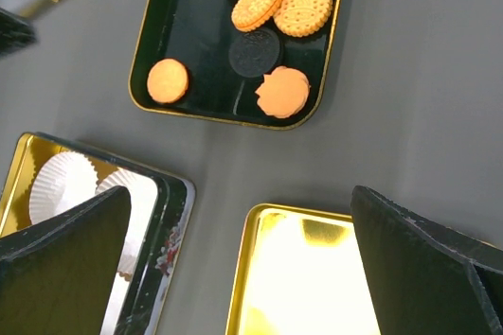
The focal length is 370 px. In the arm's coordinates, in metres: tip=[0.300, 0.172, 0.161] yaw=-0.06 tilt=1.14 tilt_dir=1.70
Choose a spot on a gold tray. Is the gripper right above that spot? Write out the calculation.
Gold tray: pixel (302, 313)
Where the gripper would land: (314, 210)
Error right in the picture ≈ -0.015 m
Error up in the picture ≈ -0.075 m
Picture right, in the arm's axes = (cos(yaw), sin(yaw)) = (cos(-0.06), sin(-0.06)) = (0.998, -0.060)
Picture up, in the arm's axes = (-sin(yaw), cos(yaw)) = (0.060, 0.998)
Move = error right × picture right + error up × picture up = -0.015 × (0.998, -0.060) + (-0.075) × (0.060, 0.998) = (-0.019, -0.074) m
Goal = tip + move = (0.300, 0.172) + (-0.019, -0.074) = (0.281, 0.098) m
Length of the move = √((-0.019)² + (-0.074)²) = 0.076 m
Lined up (within 0.02 m)? 0.076 ≥ 0.02, so no
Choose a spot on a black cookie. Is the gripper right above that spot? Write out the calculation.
Black cookie: pixel (256, 51)
Where the gripper would land: (314, 210)
Error right in the picture ≈ -0.040 m
Error up in the picture ≈ 0.129 m
Picture right, in the arm's axes = (cos(yaw), sin(yaw)) = (cos(-0.06), sin(-0.06)) = (0.998, -0.060)
Picture up, in the arm's axes = (-sin(yaw), cos(yaw)) = (0.060, 0.998)
Move = error right × picture right + error up × picture up = -0.040 × (0.998, -0.060) + 0.129 × (0.060, 0.998) = (-0.032, 0.131) m
Goal = tip + move = (0.300, 0.172) + (-0.032, 0.131) = (0.268, 0.303) m
Length of the move = √((-0.032)² + 0.131²) = 0.135 m
Lined up (within 0.02 m)? 0.135 ≥ 0.02, so no
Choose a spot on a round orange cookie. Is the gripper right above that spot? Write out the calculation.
Round orange cookie: pixel (307, 6)
Where the gripper would land: (314, 210)
Error right in the picture ≈ 0.003 m
Error up in the picture ≈ 0.160 m
Picture right, in the arm's axes = (cos(yaw), sin(yaw)) = (cos(-0.06), sin(-0.06)) = (0.998, -0.060)
Picture up, in the arm's axes = (-sin(yaw), cos(yaw)) = (0.060, 0.998)
Move = error right × picture right + error up × picture up = 0.003 × (0.998, -0.060) + 0.160 × (0.060, 0.998) = (0.013, 0.160) m
Goal = tip + move = (0.300, 0.172) + (0.013, 0.160) = (0.313, 0.332) m
Length of the move = √(0.013² + 0.160²) = 0.161 m
Lined up (within 0.02 m)? 0.161 ≥ 0.02, so no
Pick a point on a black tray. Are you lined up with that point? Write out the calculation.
Black tray: pixel (187, 26)
Where the gripper would land: (314, 210)
Error right in the picture ≈ -0.115 m
Error up in the picture ≈ 0.174 m
Picture right, in the arm's axes = (cos(yaw), sin(yaw)) = (cos(-0.06), sin(-0.06)) = (0.998, -0.060)
Picture up, in the arm's axes = (-sin(yaw), cos(yaw)) = (0.060, 0.998)
Move = error right × picture right + error up × picture up = -0.115 × (0.998, -0.060) + 0.174 × (0.060, 0.998) = (-0.104, 0.181) m
Goal = tip + move = (0.300, 0.172) + (-0.104, 0.181) = (0.196, 0.353) m
Length of the move = √((-0.104)² + 0.181²) = 0.209 m
Lined up (within 0.02 m)? 0.209 ≥ 0.02, so no
